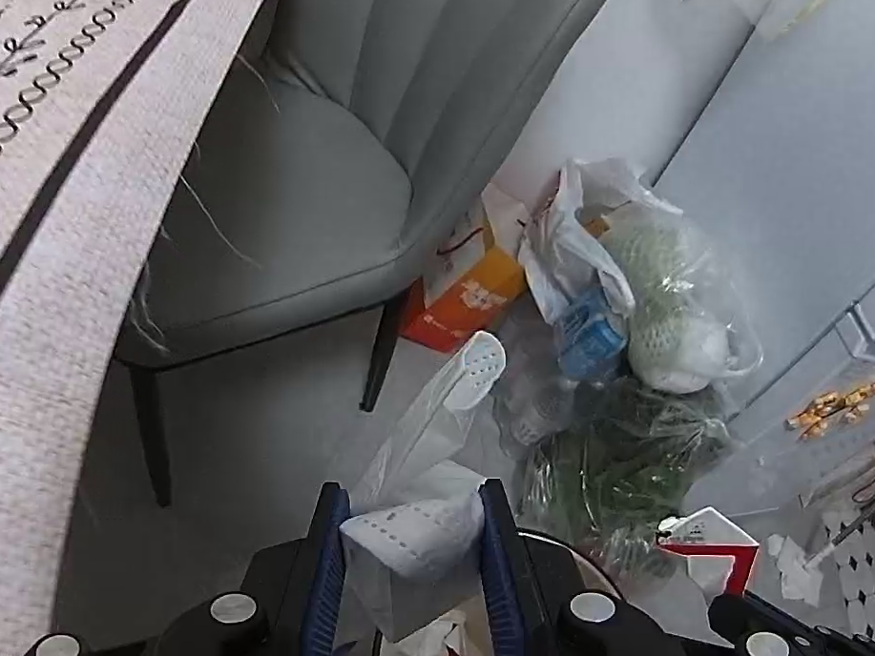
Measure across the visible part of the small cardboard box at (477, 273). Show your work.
Real size ≈ 31.0 cm
Edge pixels: (424, 343), (525, 212)
Apparent size = √((525 - 424)² + (343 - 212)²) = 165 px
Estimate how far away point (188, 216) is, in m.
0.557
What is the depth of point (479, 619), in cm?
62.7
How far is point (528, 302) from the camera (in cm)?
102.0
